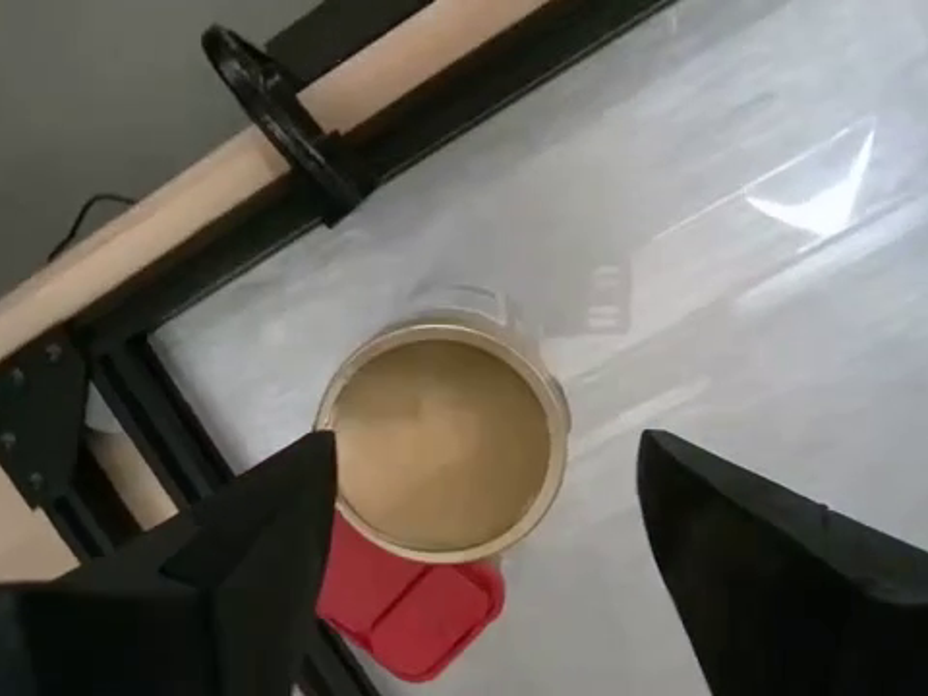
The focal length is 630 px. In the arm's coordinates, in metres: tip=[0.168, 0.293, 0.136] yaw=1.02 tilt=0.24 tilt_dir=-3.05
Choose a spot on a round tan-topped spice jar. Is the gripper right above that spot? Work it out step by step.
Round tan-topped spice jar: pixel (443, 449)
Going straight down, the gripper lands at: (504, 411)
Error right in the image ≈ -0.015 m
Error up in the image ≈ -0.010 m
Image right, in the arm's axes = (cos(yaw), sin(yaw)) = (cos(1.02), sin(1.02)) = (0.523, 0.852)
Image up, in the arm's axes = (-sin(yaw), cos(yaw)) = (-0.852, 0.523)
Move = error right × image right + error up × image up = -0.015 × (0.523, 0.852) + (-0.010) × (-0.852, 0.523) = (0.001, -0.018) m
Goal = tip + move = (0.168, 0.293) + (0.001, -0.018) = (0.169, 0.275) m
Distance to move = √(0.001² + (-0.018)²) = 0.018 m
Lined up (within 0.02 m)? 0.018 < 0.02, so yes
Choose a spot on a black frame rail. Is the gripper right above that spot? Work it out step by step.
Black frame rail: pixel (225, 244)
Going straight down, the gripper lands at: (504, 411)
Error right in the image ≈ -0.114 m
Error up in the image ≈ 0.040 m
Image right, in the arm's axes = (cos(yaw), sin(yaw)) = (cos(1.02), sin(1.02)) = (0.523, 0.852)
Image up, in the arm's axes = (-sin(yaw), cos(yaw)) = (-0.852, 0.523)
Move = error right × image right + error up × image up = -0.114 × (0.523, 0.852) + 0.040 × (-0.852, 0.523) = (-0.094, -0.076) m
Goal = tip + move = (0.168, 0.293) + (-0.094, -0.076) = (0.074, 0.217) m
Distance to move = √((-0.094)² + (-0.076)²) = 0.121 m
Lined up (within 0.02 m)? 0.121 ≥ 0.02, so no
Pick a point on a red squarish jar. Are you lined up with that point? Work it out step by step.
Red squarish jar: pixel (408, 592)
Going straight down, the gripper lands at: (504, 411)
Error right in the image ≈ -0.029 m
Error up in the image ≈ -0.065 m
Image right, in the arm's axes = (cos(yaw), sin(yaw)) = (cos(1.02), sin(1.02)) = (0.523, 0.852)
Image up, in the arm's axes = (-sin(yaw), cos(yaw)) = (-0.852, 0.523)
Move = error right × image right + error up × image up = -0.029 × (0.523, 0.852) + (-0.065) × (-0.852, 0.523) = (0.040, -0.059) m
Goal = tip + move = (0.168, 0.293) + (0.040, -0.059) = (0.208, 0.234) m
Distance to move = √(0.040² + (-0.059)²) = 0.071 m
Lined up (within 0.02 m)? 0.071 ≥ 0.02, so no
